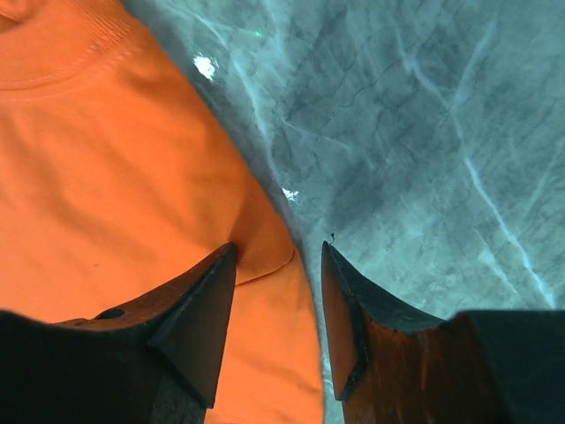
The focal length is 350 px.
(1) is the surface at (71, 369) behind the surface at (71, 52) depth-wise
[A] No [B] Yes
Solution: A
(2) From where this photo was taken, how far away is the surface at (198, 125)?
[A] 129 millimetres [B] 79 millimetres
Solution: A
(3) From this vantage point, how far off is the surface at (494, 100)?
[A] 121 millimetres [B] 235 millimetres
Solution: A
